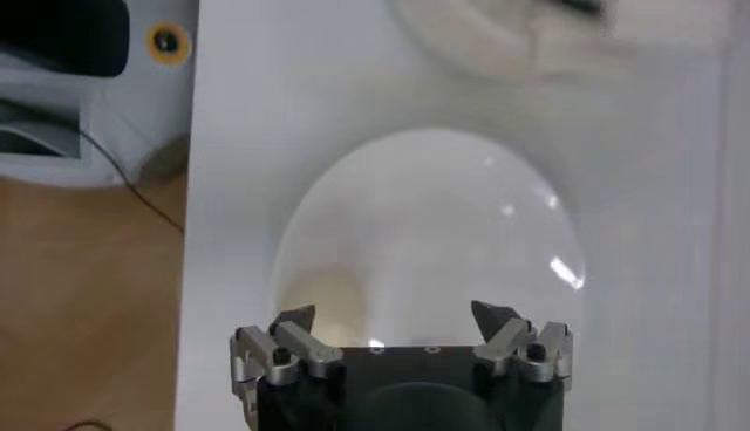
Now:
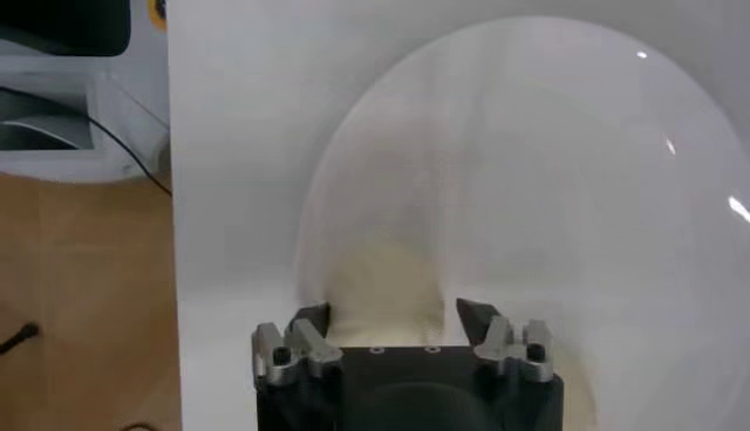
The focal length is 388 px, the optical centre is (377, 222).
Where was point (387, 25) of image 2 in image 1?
[348, 121]
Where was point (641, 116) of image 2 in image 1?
[513, 197]
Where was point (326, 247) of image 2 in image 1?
[293, 271]
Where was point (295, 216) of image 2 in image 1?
[273, 247]
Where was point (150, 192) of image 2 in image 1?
[129, 201]
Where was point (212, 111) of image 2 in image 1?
[220, 170]
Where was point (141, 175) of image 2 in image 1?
[121, 185]
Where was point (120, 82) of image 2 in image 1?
[113, 101]
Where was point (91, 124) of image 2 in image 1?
[81, 136]
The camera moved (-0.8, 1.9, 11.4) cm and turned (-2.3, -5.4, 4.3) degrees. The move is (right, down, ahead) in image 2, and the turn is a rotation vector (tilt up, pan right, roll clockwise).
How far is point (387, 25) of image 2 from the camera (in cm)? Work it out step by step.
Same point in image 1: (348, 121)
Lens distortion: small
Without the rotation = (348, 121) rotated by (2.3, 5.4, -4.3) degrees = (376, 106)
Parallax in y = 106 − 25 = 81 px
Pixels from centre = 106 − 222 = -116 px
Depth = (focal length × move down − pixels from centre × move ahead) ÷ parallax = (388 × 1.9 − (-116) × 11.4) ÷ 81 = (737.2 − (-1322.4)) ÷ 81 = 2059.6 ÷ 81 = 25.4 cm
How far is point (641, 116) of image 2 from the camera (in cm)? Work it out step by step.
Same point in image 1: (513, 197)
Lens distortion: small
Without the rotation = (513, 197) rotated by (2.3, 5.4, -4.3) degrees = (553, 168)
Parallax in x = 553 − 641 = -88 px
Pixels from centre = 553 − 377 = 176 px
Depth = (focal length × move right − pixels from centre × move ahead) ÷ parallax = (388 × (-0.8) − 176 × 11.4) ÷ (-88) = (-310.4 − 2006.4) ÷ (-88) = -2316.8 ÷ (-88) = 26.3 cm
